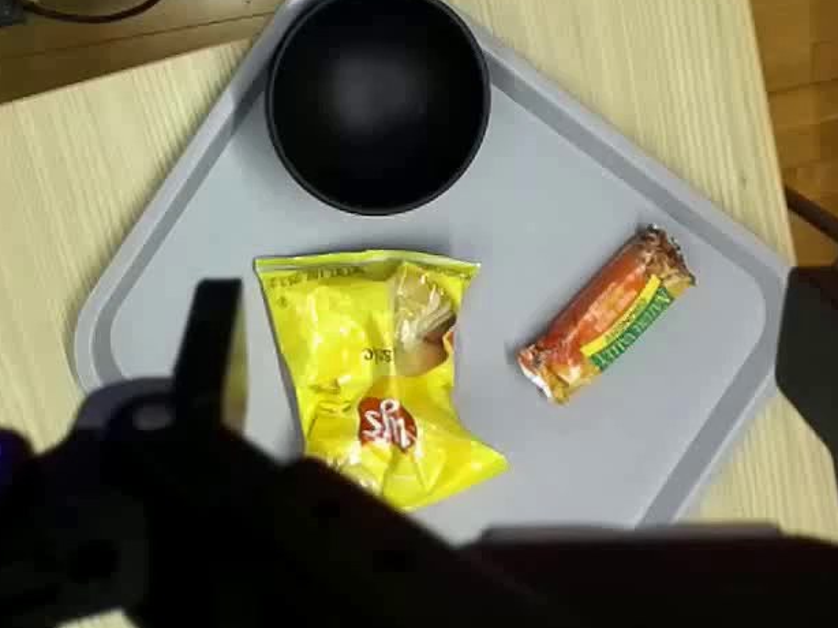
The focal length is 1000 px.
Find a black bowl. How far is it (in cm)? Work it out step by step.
Position in the image: (376, 97)
Endpoints: (266, 98), (489, 98)
Apparent size = 489 − 266 = 223 px
Physical size ≈ 12.1 cm
Depth = focal length × physical size / apparent size = 1000 × 12.1 / 223 = 54.3 cm
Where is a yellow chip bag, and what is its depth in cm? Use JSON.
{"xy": [363, 305], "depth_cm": 56.7}
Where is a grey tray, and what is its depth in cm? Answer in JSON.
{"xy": [612, 455], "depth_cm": 66.0}
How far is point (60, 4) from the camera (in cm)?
123.2
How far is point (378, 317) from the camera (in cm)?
56.8
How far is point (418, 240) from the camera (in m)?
0.606
